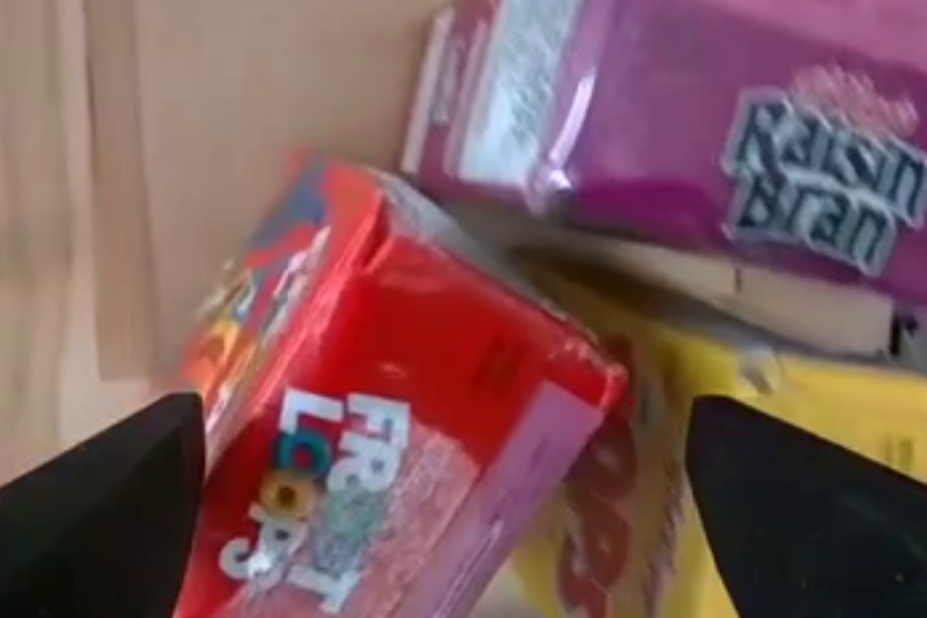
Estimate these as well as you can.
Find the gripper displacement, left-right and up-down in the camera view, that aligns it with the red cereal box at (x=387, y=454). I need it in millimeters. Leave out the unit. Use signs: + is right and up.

(-9, -5)

